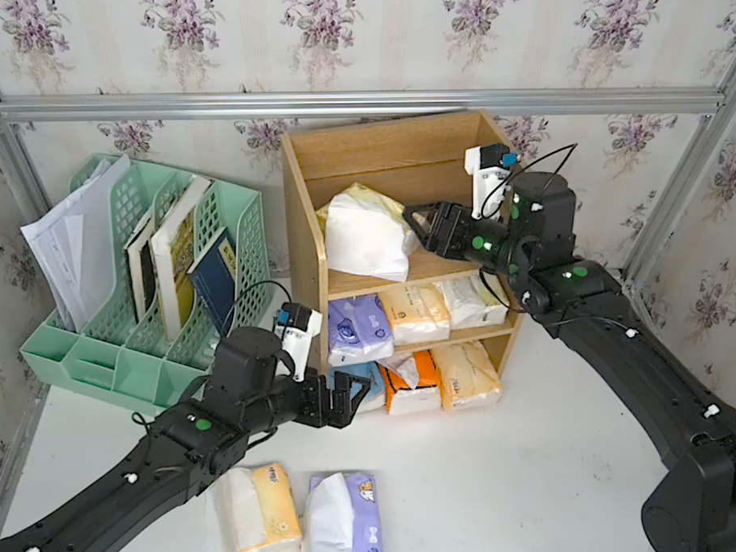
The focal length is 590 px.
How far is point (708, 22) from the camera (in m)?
0.893
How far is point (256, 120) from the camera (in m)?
1.024
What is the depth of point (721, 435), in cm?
47.9
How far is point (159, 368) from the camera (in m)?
0.977
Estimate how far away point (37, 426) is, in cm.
102.2
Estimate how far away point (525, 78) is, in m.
0.963
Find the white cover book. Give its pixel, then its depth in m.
(141, 251), 0.974 m
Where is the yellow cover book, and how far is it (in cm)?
(173, 243), 91.4 cm
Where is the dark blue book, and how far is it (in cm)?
(213, 276), 102.2 cm
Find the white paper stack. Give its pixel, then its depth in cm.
(75, 244), 93.1 cm
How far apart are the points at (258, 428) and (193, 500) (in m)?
0.116
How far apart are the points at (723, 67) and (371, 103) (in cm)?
56.3
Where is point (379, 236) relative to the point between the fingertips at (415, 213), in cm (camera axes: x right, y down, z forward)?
-5.2, 3.7, -3.2
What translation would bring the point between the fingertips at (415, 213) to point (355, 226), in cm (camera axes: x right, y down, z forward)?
-8.4, 2.5, -3.6
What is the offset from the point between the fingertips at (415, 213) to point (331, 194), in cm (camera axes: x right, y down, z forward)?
-11.6, -2.2, -1.5
